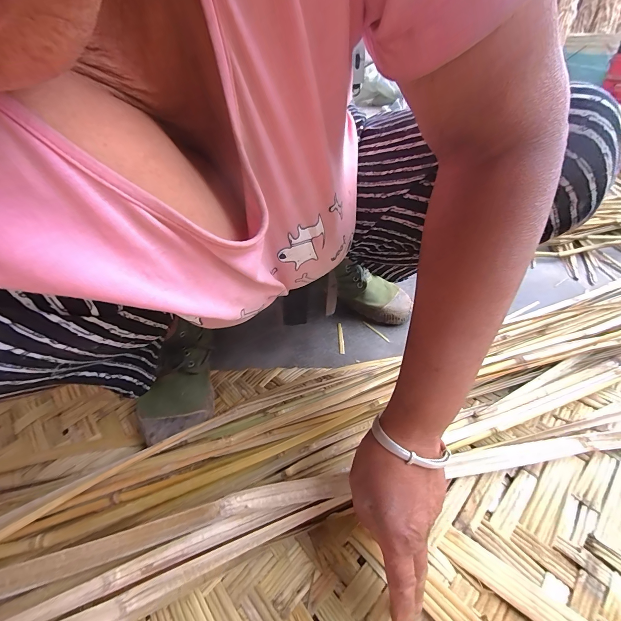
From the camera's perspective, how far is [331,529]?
1.002 ft

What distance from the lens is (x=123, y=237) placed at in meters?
0.136

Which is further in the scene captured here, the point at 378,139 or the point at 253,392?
the point at 253,392

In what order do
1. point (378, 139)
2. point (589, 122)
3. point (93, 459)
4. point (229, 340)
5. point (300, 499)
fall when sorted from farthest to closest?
point (229, 340)
point (93, 459)
point (378, 139)
point (300, 499)
point (589, 122)

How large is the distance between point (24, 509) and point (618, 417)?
2.157 ft

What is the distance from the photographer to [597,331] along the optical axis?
0.406m

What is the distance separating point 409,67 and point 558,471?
41.2cm

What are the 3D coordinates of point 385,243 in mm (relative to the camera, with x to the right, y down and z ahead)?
(82, -73, 331)

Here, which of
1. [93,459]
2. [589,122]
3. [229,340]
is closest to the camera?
[589,122]

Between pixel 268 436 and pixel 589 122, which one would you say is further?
pixel 268 436

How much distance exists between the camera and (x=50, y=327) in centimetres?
14.2

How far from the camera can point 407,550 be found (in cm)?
22.0

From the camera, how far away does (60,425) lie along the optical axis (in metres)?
0.410

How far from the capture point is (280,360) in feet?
1.594

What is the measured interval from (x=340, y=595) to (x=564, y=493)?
0.252 meters

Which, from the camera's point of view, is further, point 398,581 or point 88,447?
point 88,447

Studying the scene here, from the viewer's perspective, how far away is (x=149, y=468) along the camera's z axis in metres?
0.307

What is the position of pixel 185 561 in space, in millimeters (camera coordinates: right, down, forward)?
(-105, 211, 254)

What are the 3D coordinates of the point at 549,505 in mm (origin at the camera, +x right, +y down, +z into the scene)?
(247, 202, 312)

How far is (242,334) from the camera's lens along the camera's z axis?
0.539 meters

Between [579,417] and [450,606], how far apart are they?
27.0cm

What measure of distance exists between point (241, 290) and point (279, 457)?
0.202 meters

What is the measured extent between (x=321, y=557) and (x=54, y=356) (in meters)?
0.290
